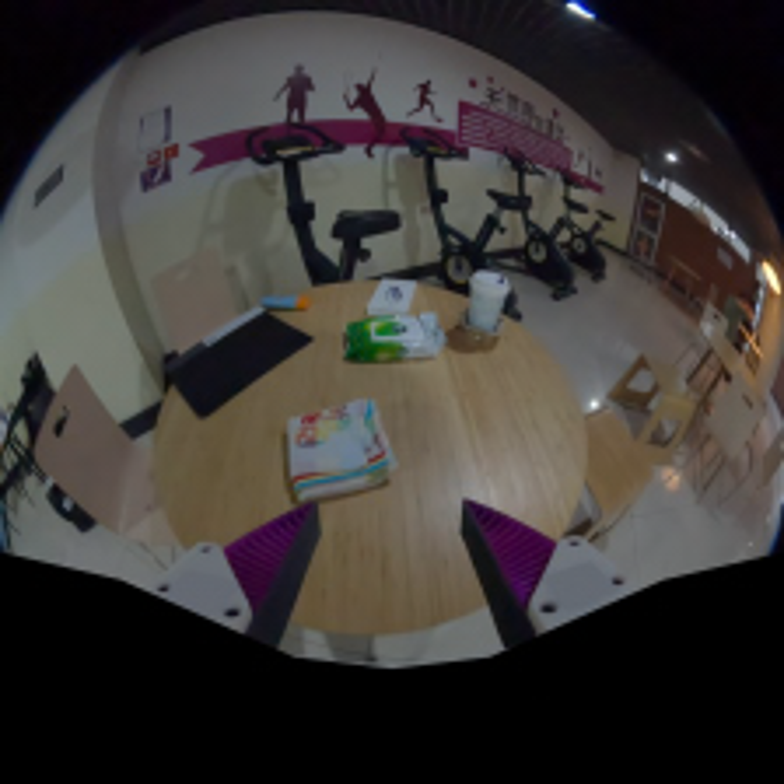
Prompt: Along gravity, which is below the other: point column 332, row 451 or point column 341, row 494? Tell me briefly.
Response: The one that's lower is point column 341, row 494.

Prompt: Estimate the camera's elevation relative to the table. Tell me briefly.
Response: The lens's height over the table is 415 millimeters.

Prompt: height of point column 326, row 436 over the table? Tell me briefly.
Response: Measured up from the table, point column 326, row 436 is at 38 millimeters.

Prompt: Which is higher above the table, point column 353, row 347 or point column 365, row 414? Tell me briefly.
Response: Of point column 353, row 347 and point column 365, row 414, point column 365, row 414 is higher.

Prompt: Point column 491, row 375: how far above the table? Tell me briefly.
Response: Measured up from the table, point column 491, row 375 is at 0 millimeters.

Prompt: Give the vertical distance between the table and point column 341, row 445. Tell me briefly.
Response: Relative to the table, the height of point column 341, row 445 is 35 millimeters.

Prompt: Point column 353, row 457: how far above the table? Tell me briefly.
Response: Measured up from the table, point column 353, row 457 is at 36 millimeters.

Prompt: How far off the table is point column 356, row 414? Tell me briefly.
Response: Point column 356, row 414 is 45 millimeters above the table.

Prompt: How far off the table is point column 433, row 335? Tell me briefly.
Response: Measured up from the table, point column 433, row 335 is at 40 millimeters.

